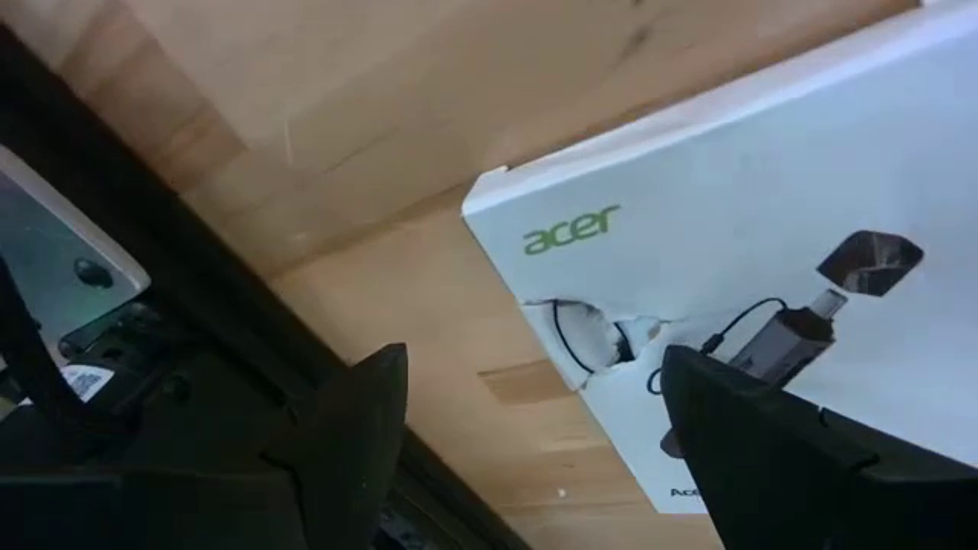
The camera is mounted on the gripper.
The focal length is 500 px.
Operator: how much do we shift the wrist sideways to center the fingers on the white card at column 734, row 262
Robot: 37 mm to the right, roughly.
